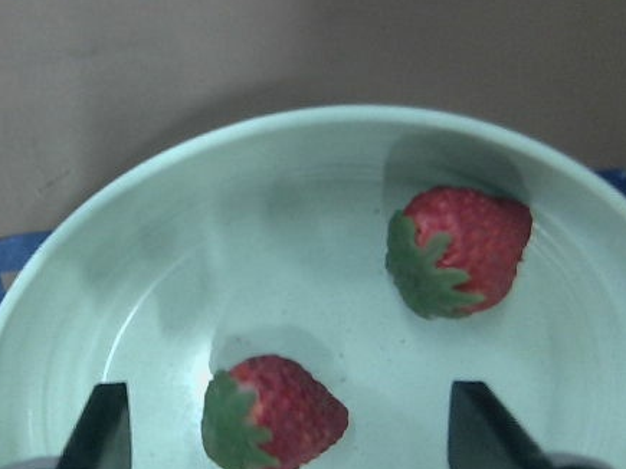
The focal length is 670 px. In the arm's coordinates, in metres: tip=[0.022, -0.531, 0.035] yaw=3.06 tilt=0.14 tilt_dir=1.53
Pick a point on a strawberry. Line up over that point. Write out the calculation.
Strawberry: pixel (269, 419)
Spot straight below the gripper: (287, 373)
Offset right in the image: about -0.004 m
Offset up in the image: about -0.008 m
Image right, in the arm's axes = (cos(yaw), sin(yaw)) = (cos(3.06), sin(3.06)) = (-0.997, 0.082)
Image up, in the arm's axes = (-sin(yaw), cos(yaw)) = (-0.082, -0.997)
Move = offset right * image right + offset up * image up = -0.004 * (-0.997, 0.082) + (-0.008) * (-0.082, -0.997) = (0.005, 0.008) m
Goal = tip + move = (0.022, -0.531) + (0.005, 0.008) = (0.027, -0.523) m
Length of the move = sqrt(0.005^2 + 0.008^2) = 0.009 m
Already lined up (within 0.02 m)? 0.009 < 0.02, so yes
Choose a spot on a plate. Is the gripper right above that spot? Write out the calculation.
Plate: pixel (235, 246)
Spot straight below the gripper: (287, 373)
Offset right in the image: about -0.012 m
Offset up in the image: about 0.030 m
Image right, in the arm's axes = (cos(yaw), sin(yaw)) = (cos(3.06), sin(3.06)) = (-0.997, 0.082)
Image up, in the arm's axes = (-sin(yaw), cos(yaw)) = (-0.082, -0.997)
Move = offset right * image right + offset up * image up = -0.012 * (-0.997, 0.082) + 0.030 * (-0.082, -0.997) = (0.010, -0.031) m
Goal = tip + move = (0.022, -0.531) + (0.010, -0.031) = (0.032, -0.562) m
Length of the move = sqrt(0.010^2 + (-0.031)^2) = 0.033 m
Lined up (within 0.02 m)? 0.033 >= 0.02, so no
